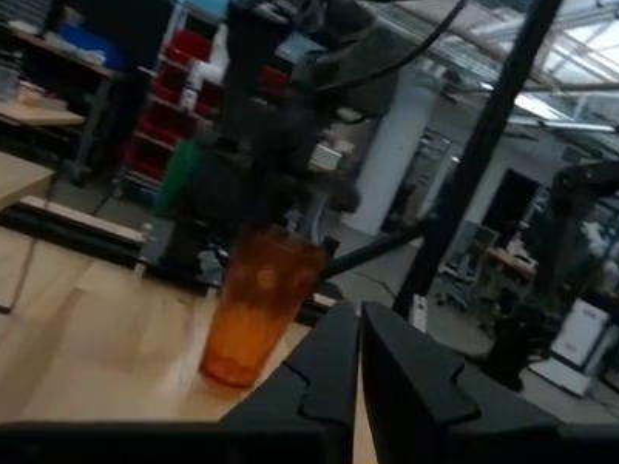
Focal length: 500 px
(1) How far would the fingers have to move in a straight line to touch the cup at (x=277, y=262)?
Solution: ~35.8 cm.
